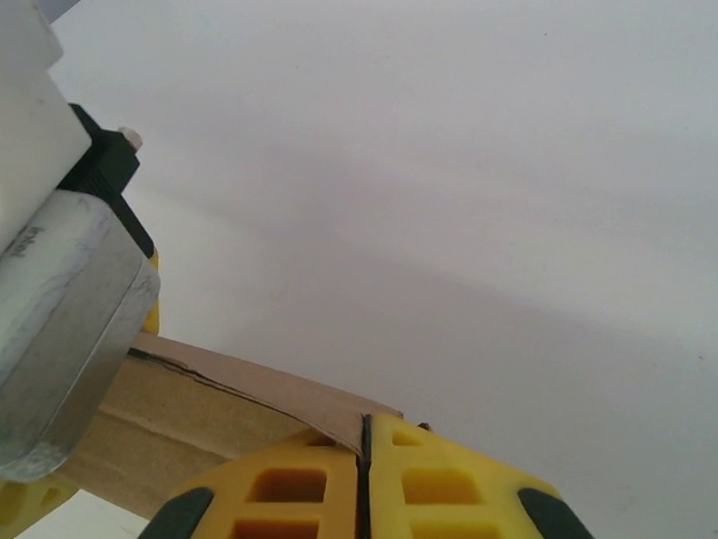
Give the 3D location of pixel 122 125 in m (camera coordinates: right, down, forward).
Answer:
(-0.212, -0.130, 0.409)

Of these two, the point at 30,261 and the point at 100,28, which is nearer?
the point at 30,261

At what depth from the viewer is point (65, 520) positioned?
22.2 centimetres

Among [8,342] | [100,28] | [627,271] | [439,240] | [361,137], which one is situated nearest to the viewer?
[8,342]

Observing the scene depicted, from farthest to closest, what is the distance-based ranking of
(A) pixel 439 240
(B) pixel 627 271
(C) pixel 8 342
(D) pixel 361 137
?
1. (D) pixel 361 137
2. (A) pixel 439 240
3. (B) pixel 627 271
4. (C) pixel 8 342

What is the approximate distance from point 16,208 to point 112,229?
0.049ft

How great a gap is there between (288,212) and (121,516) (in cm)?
18.9

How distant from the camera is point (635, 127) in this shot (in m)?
0.268

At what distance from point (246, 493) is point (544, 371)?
0.174 meters

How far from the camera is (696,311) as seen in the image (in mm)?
204

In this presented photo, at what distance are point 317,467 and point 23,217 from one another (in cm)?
6.5

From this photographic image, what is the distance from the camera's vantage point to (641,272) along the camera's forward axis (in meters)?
0.220

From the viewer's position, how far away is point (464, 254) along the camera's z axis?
0.819 ft

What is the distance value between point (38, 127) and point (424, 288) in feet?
0.629

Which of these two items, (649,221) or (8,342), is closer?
(8,342)

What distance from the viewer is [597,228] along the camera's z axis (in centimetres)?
23.8

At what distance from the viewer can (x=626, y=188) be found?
0.812ft

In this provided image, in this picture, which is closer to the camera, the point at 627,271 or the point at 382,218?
the point at 627,271

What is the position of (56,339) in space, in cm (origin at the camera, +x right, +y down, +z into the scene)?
(-5.3, 1.2, 7.9)

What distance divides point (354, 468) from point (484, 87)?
12.14 inches

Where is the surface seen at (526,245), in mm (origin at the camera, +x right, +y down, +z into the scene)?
(90, -13, 244)

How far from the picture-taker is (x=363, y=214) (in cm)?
28.2

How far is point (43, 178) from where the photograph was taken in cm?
8.0
